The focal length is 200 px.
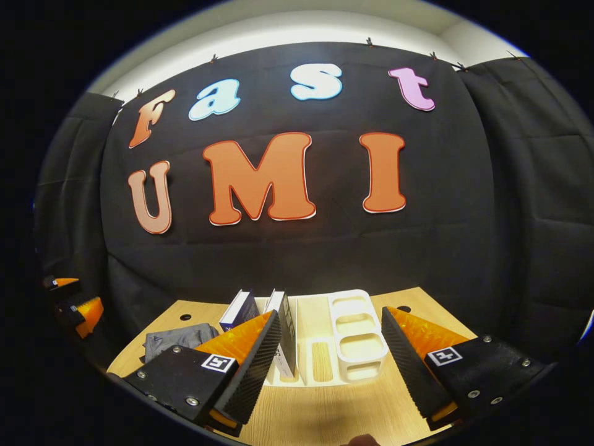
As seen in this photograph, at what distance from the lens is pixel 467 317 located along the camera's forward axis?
0.613 meters

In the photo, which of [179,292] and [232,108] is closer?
[232,108]

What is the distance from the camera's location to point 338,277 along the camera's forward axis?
675mm

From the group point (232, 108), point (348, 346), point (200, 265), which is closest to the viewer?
point (348, 346)

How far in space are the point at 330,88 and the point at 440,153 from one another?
0.501 meters

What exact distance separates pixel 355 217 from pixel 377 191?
118 mm

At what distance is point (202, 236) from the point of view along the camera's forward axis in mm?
702

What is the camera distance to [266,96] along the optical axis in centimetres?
59.4

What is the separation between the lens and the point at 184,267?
750mm

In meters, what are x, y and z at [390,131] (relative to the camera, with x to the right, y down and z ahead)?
(0.316, -0.373, 0.571)

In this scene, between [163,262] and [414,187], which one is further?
[163,262]

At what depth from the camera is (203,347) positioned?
0.268ft

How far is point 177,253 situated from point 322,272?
61.4cm

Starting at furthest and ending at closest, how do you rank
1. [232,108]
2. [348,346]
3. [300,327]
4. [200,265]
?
[200,265]
[232,108]
[300,327]
[348,346]

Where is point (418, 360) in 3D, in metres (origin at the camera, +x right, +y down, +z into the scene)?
(0.053, 0.072, 0.056)

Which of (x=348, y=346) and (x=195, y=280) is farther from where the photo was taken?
(x=195, y=280)

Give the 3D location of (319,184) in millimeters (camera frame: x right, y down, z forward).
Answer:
(68, -137, 604)

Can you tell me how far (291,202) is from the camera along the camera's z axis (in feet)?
1.999

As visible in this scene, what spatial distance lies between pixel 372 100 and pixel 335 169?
367 millimetres

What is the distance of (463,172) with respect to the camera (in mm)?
535

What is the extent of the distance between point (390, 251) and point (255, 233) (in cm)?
47.6

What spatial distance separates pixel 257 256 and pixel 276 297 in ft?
0.949

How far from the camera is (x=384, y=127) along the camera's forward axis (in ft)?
1.896
